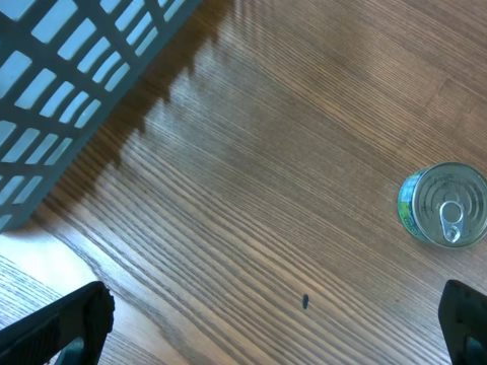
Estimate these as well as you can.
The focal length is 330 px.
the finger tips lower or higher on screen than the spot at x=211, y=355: Higher.
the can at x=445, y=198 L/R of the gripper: Right.
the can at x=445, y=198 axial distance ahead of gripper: 178 mm.
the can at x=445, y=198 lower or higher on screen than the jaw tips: Higher.
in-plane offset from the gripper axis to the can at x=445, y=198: Right 147 mm / down 63 mm.
